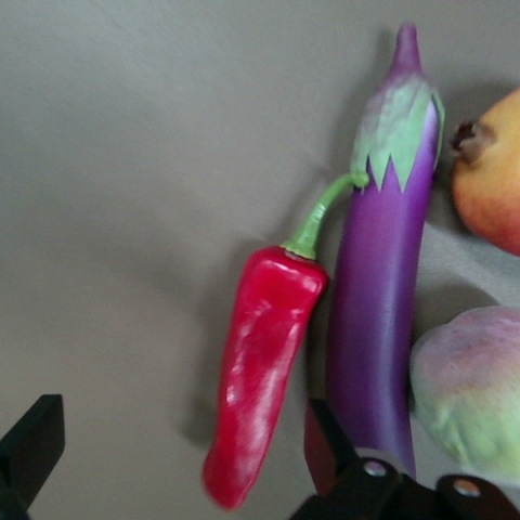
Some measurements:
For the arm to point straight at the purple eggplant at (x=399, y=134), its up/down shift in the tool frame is 4.6 inches up.
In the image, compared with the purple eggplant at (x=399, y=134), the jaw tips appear lower.
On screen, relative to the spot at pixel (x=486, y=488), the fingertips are higher.
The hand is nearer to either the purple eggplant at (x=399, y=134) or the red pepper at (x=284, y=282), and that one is the red pepper.
